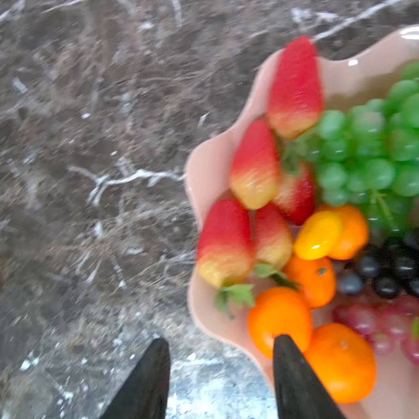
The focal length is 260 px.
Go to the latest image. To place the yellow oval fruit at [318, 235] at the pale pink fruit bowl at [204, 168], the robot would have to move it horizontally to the left in the image.
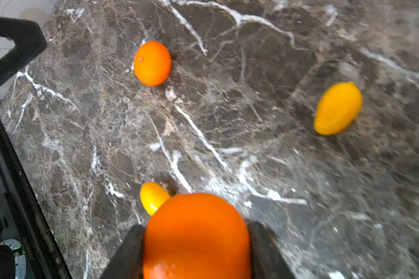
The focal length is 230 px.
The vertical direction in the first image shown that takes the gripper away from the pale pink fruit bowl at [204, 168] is down.
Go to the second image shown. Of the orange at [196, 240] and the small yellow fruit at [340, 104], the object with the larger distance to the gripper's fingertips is the small yellow fruit.
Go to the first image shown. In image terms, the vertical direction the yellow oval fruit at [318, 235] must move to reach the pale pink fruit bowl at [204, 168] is up.
